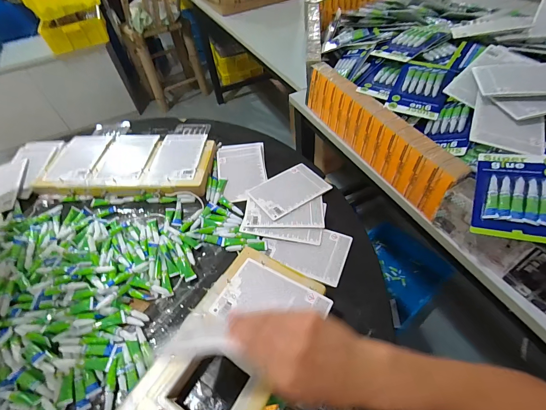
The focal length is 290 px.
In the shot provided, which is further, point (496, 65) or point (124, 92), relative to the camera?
point (124, 92)

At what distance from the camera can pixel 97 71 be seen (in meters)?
2.063

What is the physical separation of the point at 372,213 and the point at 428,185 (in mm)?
922

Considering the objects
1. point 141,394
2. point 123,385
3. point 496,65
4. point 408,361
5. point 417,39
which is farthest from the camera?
point 417,39

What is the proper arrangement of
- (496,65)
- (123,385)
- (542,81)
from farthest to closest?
(496,65), (542,81), (123,385)

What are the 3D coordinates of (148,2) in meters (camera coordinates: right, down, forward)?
(-0.810, -1.317, 1.903)

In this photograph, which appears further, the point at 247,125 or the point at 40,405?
the point at 247,125

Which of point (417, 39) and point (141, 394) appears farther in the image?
point (417, 39)

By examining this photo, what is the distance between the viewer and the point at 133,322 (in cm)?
49.7

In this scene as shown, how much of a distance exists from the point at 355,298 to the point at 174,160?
524 mm

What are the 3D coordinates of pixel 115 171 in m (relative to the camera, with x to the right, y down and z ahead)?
(-0.381, -0.080, 0.708)

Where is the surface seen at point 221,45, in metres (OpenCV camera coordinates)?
(-0.409, -1.273, 2.335)

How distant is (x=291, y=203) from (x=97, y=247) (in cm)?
40.1

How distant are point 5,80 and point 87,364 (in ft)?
7.706

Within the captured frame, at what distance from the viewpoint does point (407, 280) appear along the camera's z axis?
4.351ft

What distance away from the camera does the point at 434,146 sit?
55.3cm

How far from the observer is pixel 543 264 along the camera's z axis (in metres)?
0.418

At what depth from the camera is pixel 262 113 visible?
7.019 feet

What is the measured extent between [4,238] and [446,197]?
88.9cm

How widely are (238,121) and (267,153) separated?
145.6 cm

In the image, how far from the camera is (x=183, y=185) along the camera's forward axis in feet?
2.174

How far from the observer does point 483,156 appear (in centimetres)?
52.4

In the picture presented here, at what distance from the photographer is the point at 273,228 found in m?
0.607
